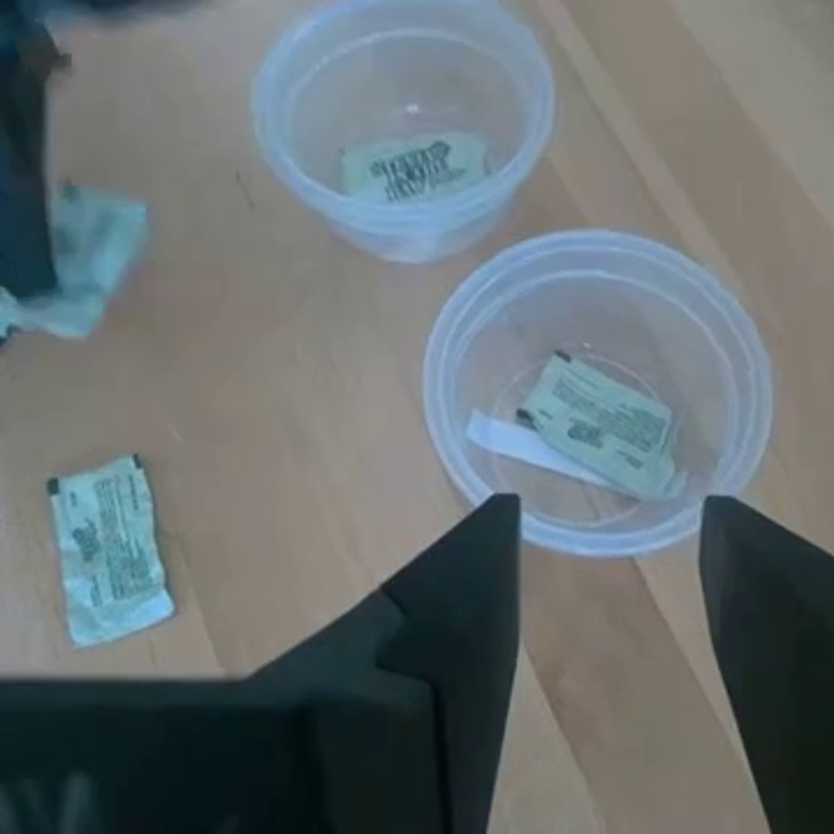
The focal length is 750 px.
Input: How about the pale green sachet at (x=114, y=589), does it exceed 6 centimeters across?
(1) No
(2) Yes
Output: (1)
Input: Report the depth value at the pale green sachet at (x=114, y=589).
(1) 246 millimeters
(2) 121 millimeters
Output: (1)
